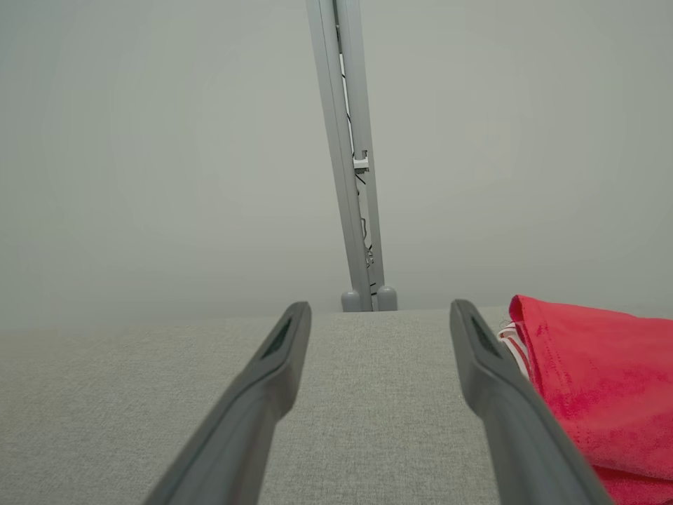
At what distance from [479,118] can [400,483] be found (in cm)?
52.4

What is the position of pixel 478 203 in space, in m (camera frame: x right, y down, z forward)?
(0.247, -0.087, 0.588)

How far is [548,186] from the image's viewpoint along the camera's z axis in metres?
0.550

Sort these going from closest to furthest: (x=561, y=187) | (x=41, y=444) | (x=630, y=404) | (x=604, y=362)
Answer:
1. (x=630, y=404)
2. (x=604, y=362)
3. (x=41, y=444)
4. (x=561, y=187)

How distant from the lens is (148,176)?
0.677m

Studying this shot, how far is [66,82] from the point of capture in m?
0.627

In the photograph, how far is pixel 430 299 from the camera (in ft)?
2.252

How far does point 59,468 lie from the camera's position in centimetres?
25.3

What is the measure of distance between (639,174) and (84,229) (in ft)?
3.358

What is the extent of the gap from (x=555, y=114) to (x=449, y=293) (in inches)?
13.89

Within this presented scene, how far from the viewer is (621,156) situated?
1.663 ft

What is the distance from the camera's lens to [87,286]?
80.7 centimetres

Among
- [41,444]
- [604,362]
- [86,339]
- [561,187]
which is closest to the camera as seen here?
[604,362]

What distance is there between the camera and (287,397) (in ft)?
0.275

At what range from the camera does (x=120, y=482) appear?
233 mm

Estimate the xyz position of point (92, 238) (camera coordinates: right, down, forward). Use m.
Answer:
(-0.493, -0.027, 0.753)

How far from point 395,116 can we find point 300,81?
156mm

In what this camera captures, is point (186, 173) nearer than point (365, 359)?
No

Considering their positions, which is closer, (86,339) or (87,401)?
(87,401)

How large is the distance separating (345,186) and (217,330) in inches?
13.12

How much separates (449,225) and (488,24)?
30.2 cm

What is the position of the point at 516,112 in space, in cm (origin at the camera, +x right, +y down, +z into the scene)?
(27.7, -21.7, 52.1)

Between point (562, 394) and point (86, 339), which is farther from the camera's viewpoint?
point (86, 339)
